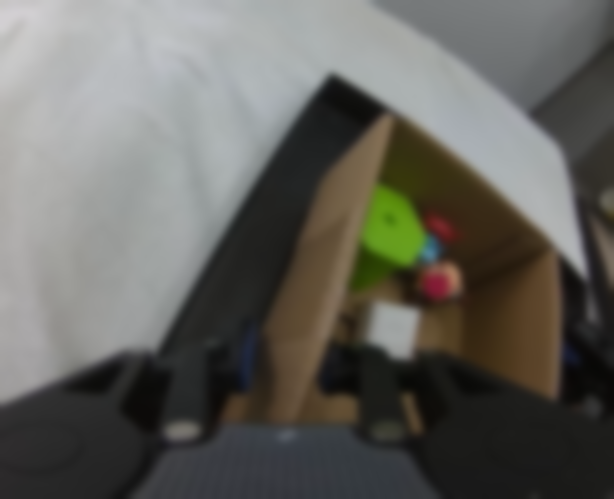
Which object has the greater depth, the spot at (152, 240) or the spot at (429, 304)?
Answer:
the spot at (429, 304)
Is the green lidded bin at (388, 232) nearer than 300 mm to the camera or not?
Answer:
yes
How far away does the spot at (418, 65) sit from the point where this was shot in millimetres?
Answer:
424 mm
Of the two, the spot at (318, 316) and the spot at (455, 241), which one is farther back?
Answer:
the spot at (455, 241)
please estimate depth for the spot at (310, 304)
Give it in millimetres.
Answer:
127 mm
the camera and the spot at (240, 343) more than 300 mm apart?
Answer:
no
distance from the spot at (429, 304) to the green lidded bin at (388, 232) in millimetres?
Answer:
84 mm
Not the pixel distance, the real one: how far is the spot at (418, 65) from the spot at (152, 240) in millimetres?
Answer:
421 mm
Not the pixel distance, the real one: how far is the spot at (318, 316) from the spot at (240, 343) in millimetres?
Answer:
27 mm
